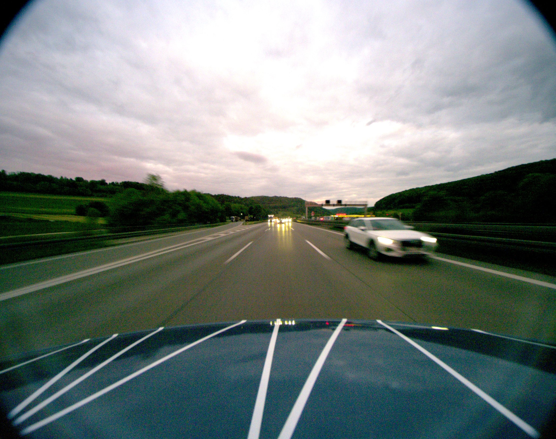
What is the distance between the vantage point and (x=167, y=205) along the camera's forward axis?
140 feet

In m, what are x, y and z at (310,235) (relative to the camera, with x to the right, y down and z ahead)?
(2.80, 1.26, 17.36)

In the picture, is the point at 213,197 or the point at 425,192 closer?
the point at 425,192

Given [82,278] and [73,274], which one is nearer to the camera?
[82,278]

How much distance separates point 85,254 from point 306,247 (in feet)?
39.3

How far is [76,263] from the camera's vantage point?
8345 mm

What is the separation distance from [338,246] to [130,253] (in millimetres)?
11246

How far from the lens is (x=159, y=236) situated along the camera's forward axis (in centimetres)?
2001

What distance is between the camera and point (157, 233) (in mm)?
19914

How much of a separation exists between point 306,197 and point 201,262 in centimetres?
5726

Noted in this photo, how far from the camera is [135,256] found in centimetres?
952

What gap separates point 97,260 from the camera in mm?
8762

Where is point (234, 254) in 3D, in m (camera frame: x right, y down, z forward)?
(-2.15, 1.61, 9.47)

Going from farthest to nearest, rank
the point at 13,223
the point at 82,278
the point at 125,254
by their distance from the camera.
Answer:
the point at 13,223, the point at 125,254, the point at 82,278

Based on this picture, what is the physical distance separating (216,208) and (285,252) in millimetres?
59701

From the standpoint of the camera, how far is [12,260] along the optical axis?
8.67 meters

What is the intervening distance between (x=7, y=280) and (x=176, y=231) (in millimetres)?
20910

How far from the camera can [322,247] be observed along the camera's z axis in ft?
33.8

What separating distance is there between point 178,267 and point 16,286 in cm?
398

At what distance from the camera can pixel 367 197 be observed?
207 feet

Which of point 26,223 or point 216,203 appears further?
point 26,223

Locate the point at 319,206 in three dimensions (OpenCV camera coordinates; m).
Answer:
(12.88, -4.93, 62.48)

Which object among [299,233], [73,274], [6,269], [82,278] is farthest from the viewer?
[299,233]
